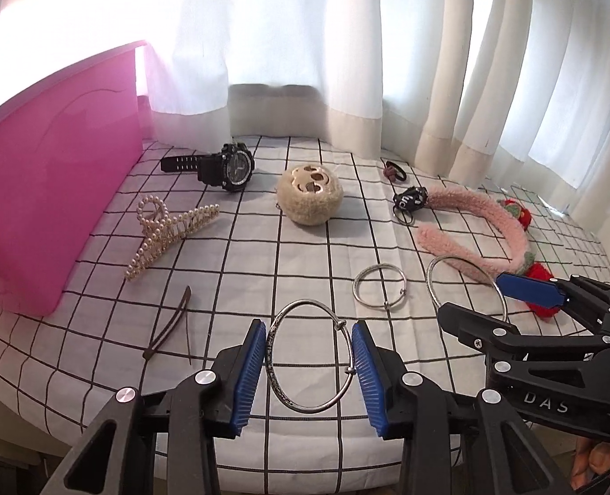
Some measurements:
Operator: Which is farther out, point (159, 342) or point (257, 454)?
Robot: The farther one is point (159, 342).
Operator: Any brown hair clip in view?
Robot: yes
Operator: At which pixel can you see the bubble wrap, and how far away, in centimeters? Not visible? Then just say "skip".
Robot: skip
